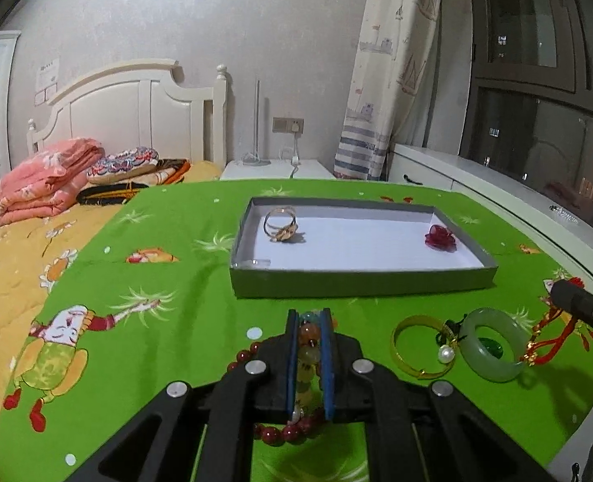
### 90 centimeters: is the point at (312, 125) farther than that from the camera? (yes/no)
yes

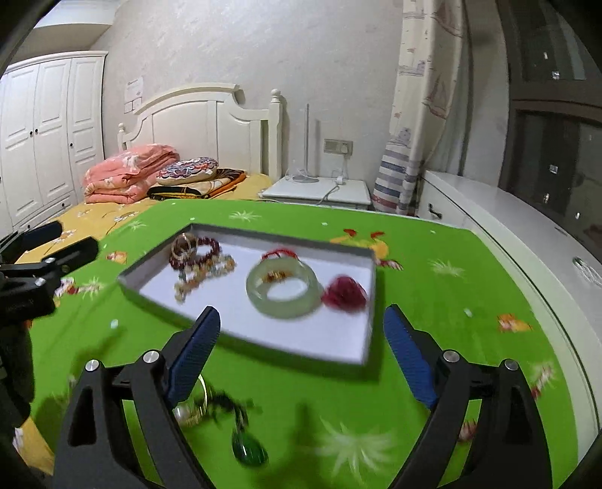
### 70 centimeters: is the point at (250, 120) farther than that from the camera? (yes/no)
yes

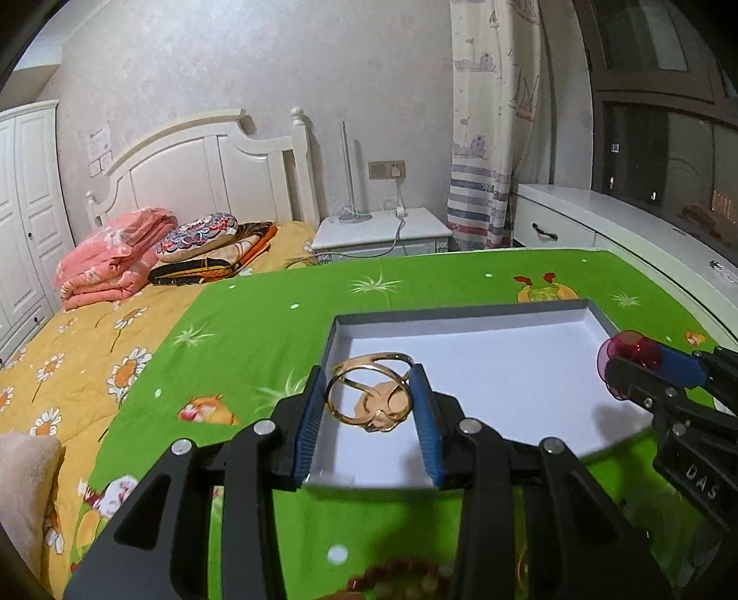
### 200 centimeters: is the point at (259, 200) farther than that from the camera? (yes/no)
no

